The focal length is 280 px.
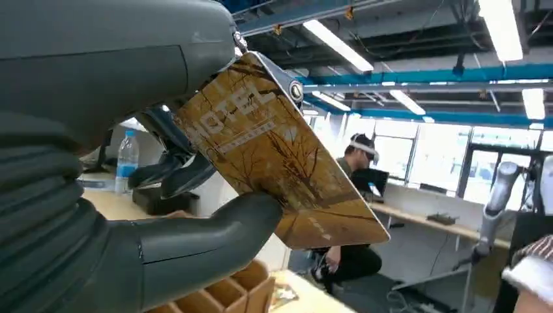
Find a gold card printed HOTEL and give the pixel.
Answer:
[279, 170]

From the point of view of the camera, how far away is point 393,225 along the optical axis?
251.9cm

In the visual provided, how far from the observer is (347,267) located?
177.9cm
